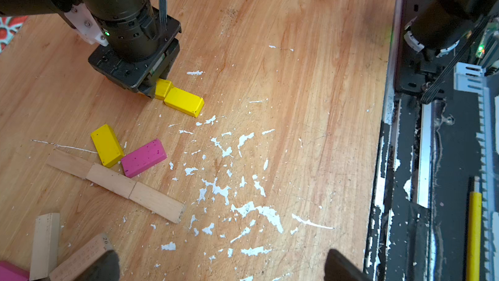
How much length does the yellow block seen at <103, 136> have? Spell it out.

six centimetres

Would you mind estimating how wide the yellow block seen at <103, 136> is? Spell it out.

three centimetres

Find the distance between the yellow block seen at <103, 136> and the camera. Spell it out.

thirty-two centimetres

